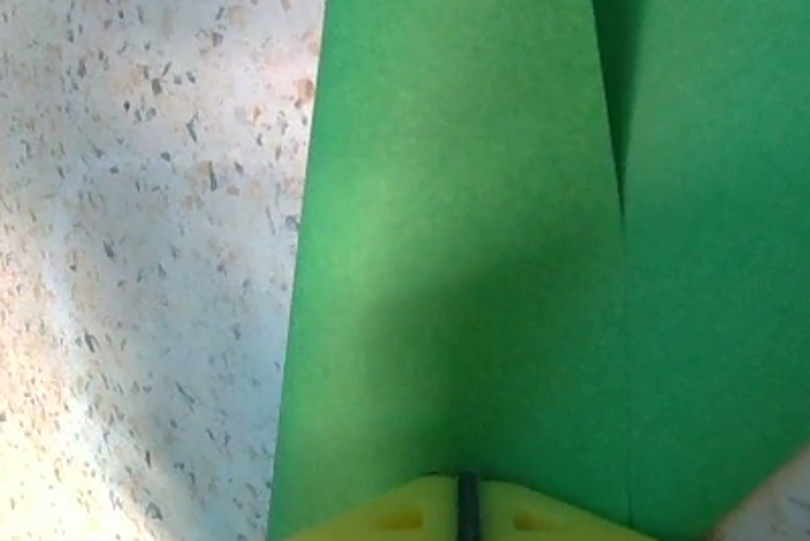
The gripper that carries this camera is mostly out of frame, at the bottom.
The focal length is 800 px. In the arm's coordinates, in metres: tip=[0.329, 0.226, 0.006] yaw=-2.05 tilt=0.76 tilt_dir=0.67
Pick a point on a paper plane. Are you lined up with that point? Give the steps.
Paper plane: at (480, 138)
Going straight down, the gripper lands at: (487, 513)
Offset right in the picture ≈ 0.002 m
Offset up in the picture ≈ 0.045 m
Picture right, in the arm's axes = (cos(yaw), sin(yaw)) = (cos(-2.05), sin(-2.05)) = (-0.461, -0.887)
Picture up, in the arm's axes = (-sin(yaw), cos(yaw)) = (0.887, -0.461)
Move = offset right · picture right + offset up · picture up = 0.002 · (-0.461, -0.887) + 0.045 · (0.887, -0.461) = (0.039, -0.023) m
Target = tip + move = (0.329, 0.226) + (0.039, -0.023) = (0.368, 0.203) m
Distance to move = √(0.039² + (-0.023)²) = 0.045 m
Lined up (within 0.02 m)? 0.045 ≥ 0.02, so no
